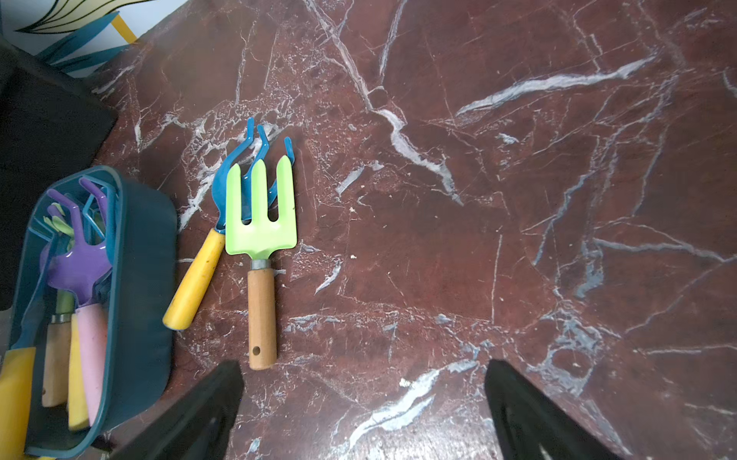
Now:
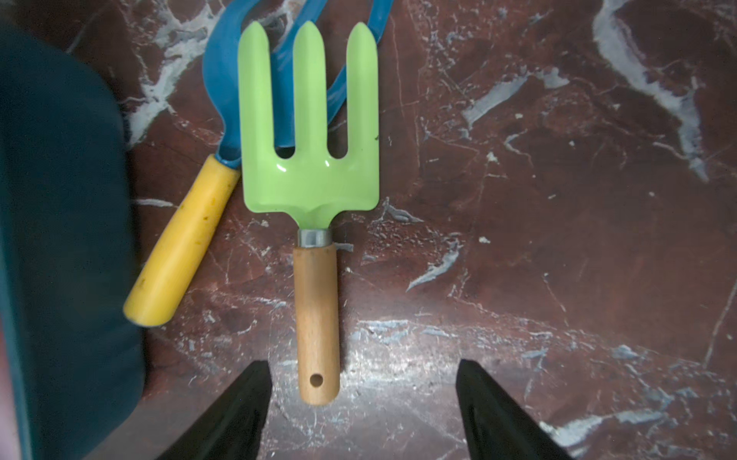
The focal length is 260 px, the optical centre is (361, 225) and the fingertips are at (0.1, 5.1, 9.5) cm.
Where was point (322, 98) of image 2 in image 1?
[264, 193]
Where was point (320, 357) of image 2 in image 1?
[258, 336]
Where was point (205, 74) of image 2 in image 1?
[212, 189]
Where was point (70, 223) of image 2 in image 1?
[143, 268]
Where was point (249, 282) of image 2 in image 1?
[231, 301]
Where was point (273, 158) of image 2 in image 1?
[240, 225]
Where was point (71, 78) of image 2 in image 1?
[156, 201]
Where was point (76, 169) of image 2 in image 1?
[151, 243]
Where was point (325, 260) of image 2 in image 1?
[263, 276]
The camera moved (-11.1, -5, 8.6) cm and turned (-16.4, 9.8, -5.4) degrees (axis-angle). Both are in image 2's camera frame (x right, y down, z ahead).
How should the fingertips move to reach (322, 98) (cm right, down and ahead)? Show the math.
Match in image 1: (264, 193)
Lens distortion: small
With the camera's turn undone = (264, 193) rotated by (16.4, -9.8, 5.4) degrees = (205, 92)
Shift in x = 205 − 322 = -117 px
Pixels from centre = 205 − 361 = -156 px
Depth = (focal length × move right − pixels from centre × move ahead) ÷ shift = (260 × (-11.1) − (-156) × 8.6) ÷ (-117) = (-2886 − (-1341.6)) ÷ (-117) = -1544.4 ÷ (-117) = 13.2 cm
Right of the camera ≈ -2.0 cm
Down from the camera ≈ -6.0 cm
Offset = (right, down, depth) − fingertips = (-2.0, -6.0, 13.2) − (0.1, 5.1, 9.5) = (-2.1, -11.1, 3.7) cm
Between the fingers? no
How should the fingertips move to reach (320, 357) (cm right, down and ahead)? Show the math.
Match in image 1: (258, 336)
Lens distortion: small
With the camera's turn undone = (258, 336) rotated by (16.4, -9.8, 5.4) degrees = (205, 249)
Shift in x = 205 − 320 = -115 px
Pixels from centre = 205 − 361 = -156 px
Depth = (focal length × move right − pixels from centre × move ahead) ÷ shift = (260 × (-11.1) − (-156) × 8.6) ÷ (-115) = (-2886 − (-1341.6)) ÷ (-115) = -1544.4 ÷ (-115) = 13.4 cm
Right of the camera ≈ -2.2 cm
Down from the camera ≈ 6.4 cm
Offset = (right, down, depth) − fingertips = (-2.2, 6.4, 13.4) − (0.1, 5.1, 9.5) = (-2.3, 1.3, 3.9) cm
Between the fingers? no
